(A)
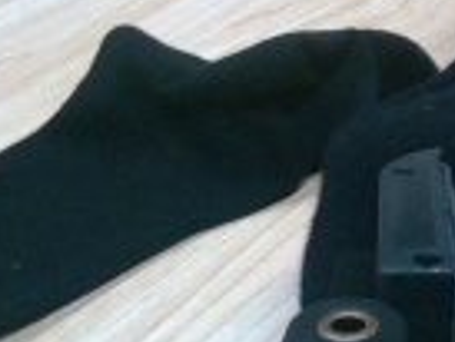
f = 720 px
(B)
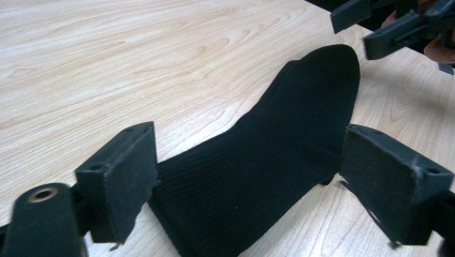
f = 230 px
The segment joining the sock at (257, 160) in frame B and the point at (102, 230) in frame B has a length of 0.129 m.
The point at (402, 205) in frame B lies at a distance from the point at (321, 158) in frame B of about 0.123 m.
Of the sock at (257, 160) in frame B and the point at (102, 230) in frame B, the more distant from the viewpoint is the sock at (257, 160) in frame B.
